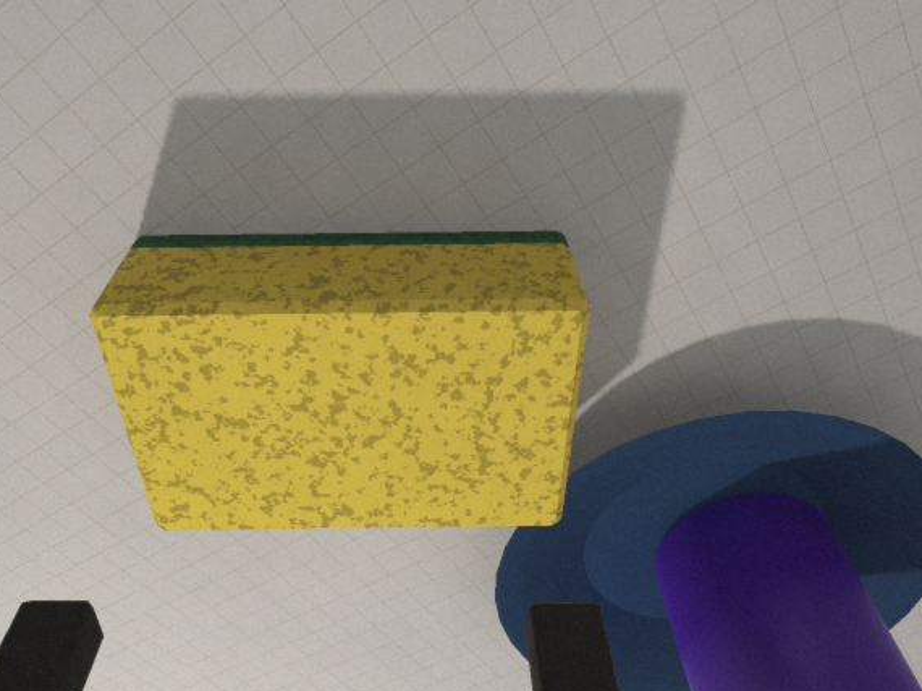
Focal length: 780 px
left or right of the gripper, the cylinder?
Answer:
right
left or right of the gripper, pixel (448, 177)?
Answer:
right
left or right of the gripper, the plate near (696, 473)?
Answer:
right
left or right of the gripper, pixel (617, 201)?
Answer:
right
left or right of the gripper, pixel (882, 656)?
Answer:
right
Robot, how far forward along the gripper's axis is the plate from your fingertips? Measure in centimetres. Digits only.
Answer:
9.3
